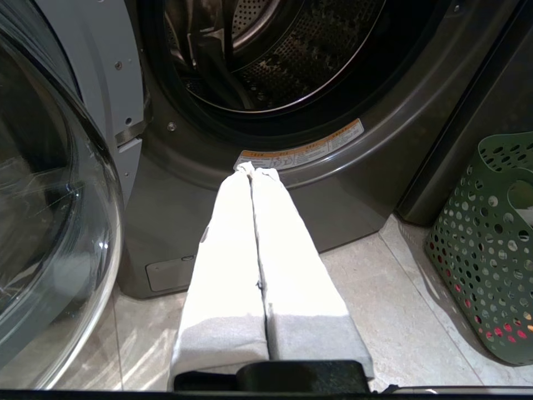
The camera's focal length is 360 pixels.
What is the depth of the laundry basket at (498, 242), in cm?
70.7
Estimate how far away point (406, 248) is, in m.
0.899
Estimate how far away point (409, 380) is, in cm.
69.6
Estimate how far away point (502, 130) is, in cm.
68.0
